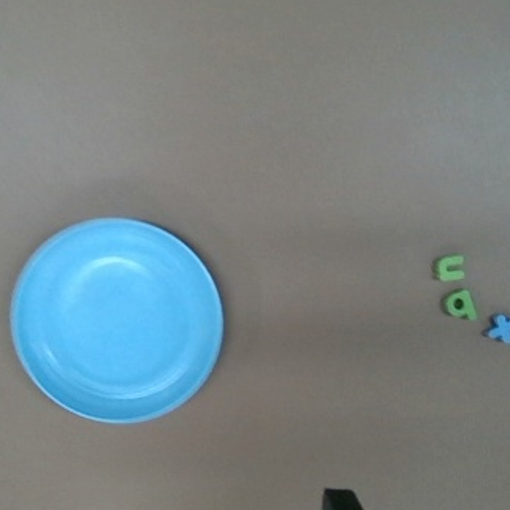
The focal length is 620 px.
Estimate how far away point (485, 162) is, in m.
0.580
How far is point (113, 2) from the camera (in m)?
0.556
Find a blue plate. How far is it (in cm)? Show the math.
Pixel: (116, 301)
Opposite edges: (11, 320), (222, 320)
Apparent size = 222 − 11 = 211 px
Real size ≈ 20.1 cm
Distance = focal length × real size / apparent size = 620 × 20.1 / 211 = 59.1 cm
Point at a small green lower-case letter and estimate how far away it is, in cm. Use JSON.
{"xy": [456, 304], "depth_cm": 60.4}
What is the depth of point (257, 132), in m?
0.576
